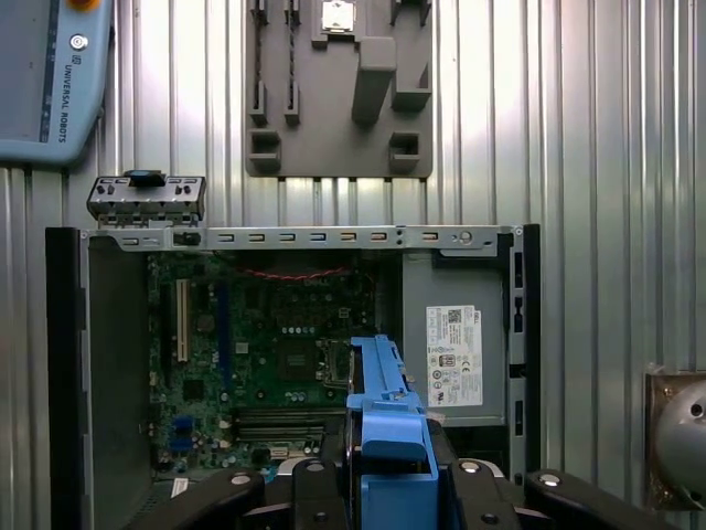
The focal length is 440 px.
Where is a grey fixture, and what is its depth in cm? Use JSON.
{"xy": [337, 101], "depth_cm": 47.8}
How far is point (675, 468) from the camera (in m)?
0.47
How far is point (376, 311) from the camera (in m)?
0.47
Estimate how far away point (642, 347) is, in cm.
50.3
